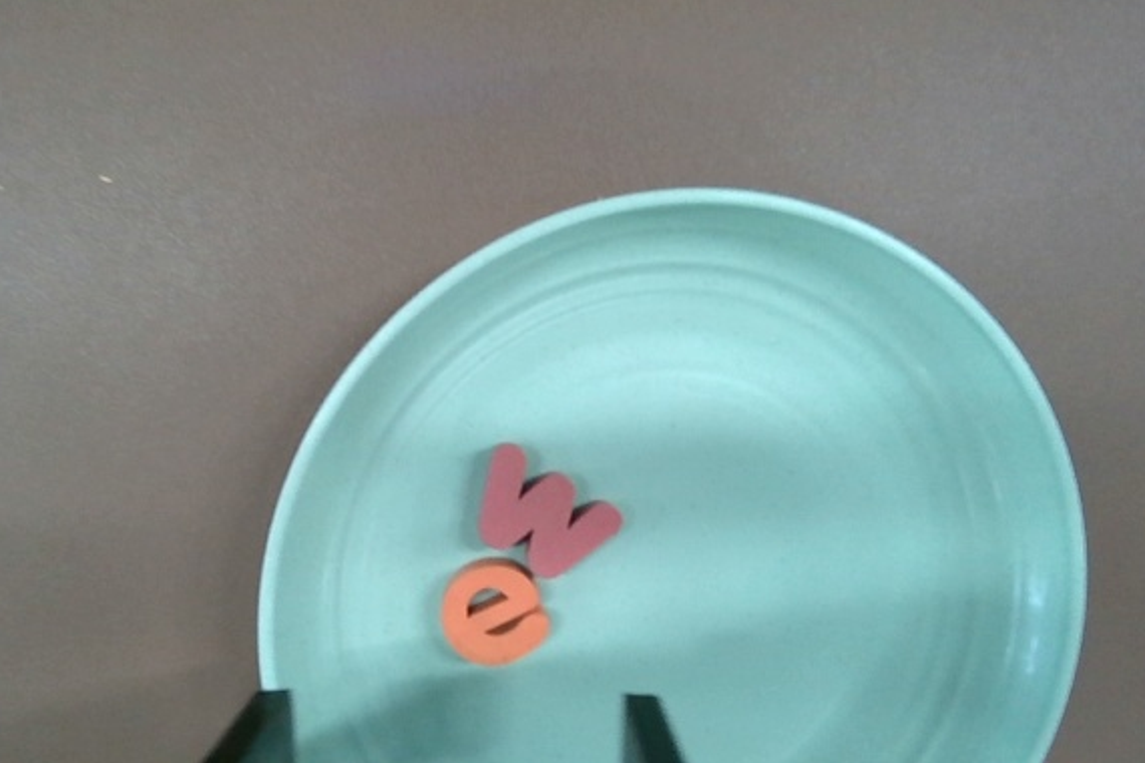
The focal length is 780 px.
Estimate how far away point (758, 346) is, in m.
0.19
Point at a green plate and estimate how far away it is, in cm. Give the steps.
Pixel: (830, 466)
Edges: (259, 607), (1077, 495)
Span in pixels = sqrt((1077 - 259)^2 + (607 - 495)^2) = 826 px
True span ≈ 19.5 cm
Depth = focal length * true span / span in pixels = 780 * 19.5 / 826 = 18.4 cm
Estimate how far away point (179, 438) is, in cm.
18.9
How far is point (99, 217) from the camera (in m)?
0.18
